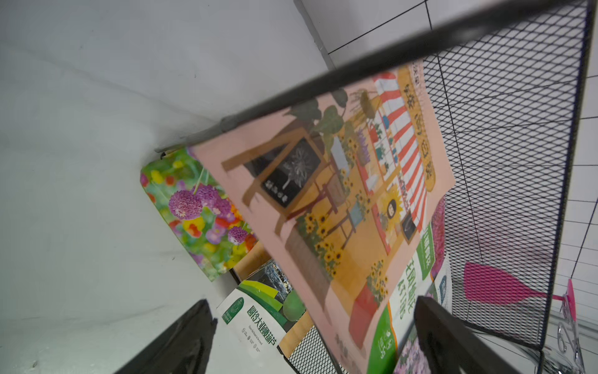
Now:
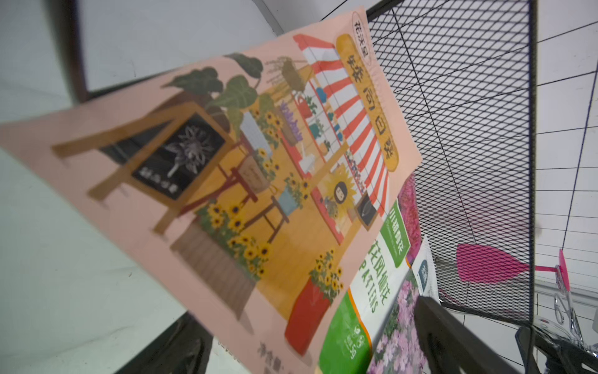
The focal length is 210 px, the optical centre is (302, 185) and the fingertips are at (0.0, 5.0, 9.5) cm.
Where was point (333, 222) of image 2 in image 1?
[384, 235]
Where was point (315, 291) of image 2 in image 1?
[368, 295]
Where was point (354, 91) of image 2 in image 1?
[408, 118]
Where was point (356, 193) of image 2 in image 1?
[402, 210]
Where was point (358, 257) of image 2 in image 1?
[400, 268]
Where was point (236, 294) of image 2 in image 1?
[320, 289]
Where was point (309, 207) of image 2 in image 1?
[369, 220]
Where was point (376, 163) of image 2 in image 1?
[419, 184]
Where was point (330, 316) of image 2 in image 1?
[378, 317]
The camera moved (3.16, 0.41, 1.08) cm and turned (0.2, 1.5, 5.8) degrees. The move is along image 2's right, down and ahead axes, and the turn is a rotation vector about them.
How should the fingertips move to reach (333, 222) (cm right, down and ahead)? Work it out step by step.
Match in image 1: (384, 235)
Lens distortion: small
Without the rotation = (384, 235) rotated by (-0.2, -1.5, -5.8) degrees = (382, 227)
Disparity in x = 382 − 333 = 49 px
Pixels from centre = 382 − 302 = 80 px
Depth = (focal length × move right − pixels from centre × move ahead) / disparity = (210 × 3.16 − 80 × 1.08) / 49 = (663.6 − 86.4) / 49 = 577.2 / 49 = 11.8 cm
Right of the camera ≈ 1.7 cm
Down from the camera ≈ 1.9 cm
From the fingertips = (right, down, depth) − fingertips = (1.7, 1.9, 11.8) − (0.0, 5.0, 9.5) = (1.7, -3.1, 2.3) cm
Between the fingers? no
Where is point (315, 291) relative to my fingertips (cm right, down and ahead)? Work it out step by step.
Match in image 1: (368, 295)
Lens distortion: small
Without the rotation = (368, 295) rotated by (-0.2, -1.5, -5.8) degrees = (373, 288)
Disparity in x = 373 − 315 = 58 px
Pixels from centre = 373 − 302 = 71 px
Depth = (focal length × move right − pixels from centre × move ahead) / disparity = (210 × 3.16 − 71 × 1.08) / 58 = (663.6 − 76.68) / 58 = 586.92 / 58 = 10.1 cm
Right of the camera ≈ 0.6 cm
Down from the camera ≈ 4.8 cm
From the fingertips = (right, down, depth) − fingertips = (0.6, 4.8, 10.1) − (0.0, 5.0, 9.5) = (0.6, -0.2, 0.6) cm
Between the fingers? maybe
